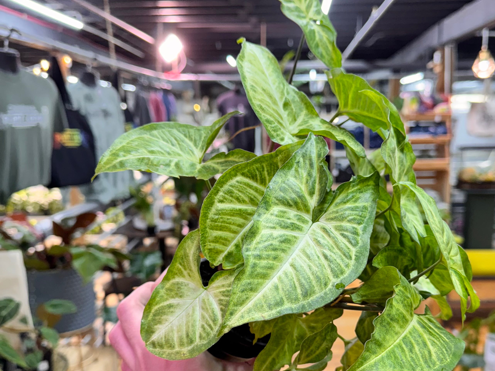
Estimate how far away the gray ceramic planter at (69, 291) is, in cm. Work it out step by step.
Edge pixels: (29, 300), (95, 300)
Actual span ≈ 28.2 cm
Span in the image = 95 − 29 = 66 px
Focal length ≈ 480 px
Distance from the camera = focal length × actual span / span in the image = 480 × 28.2 / 66 = 205.1 cm
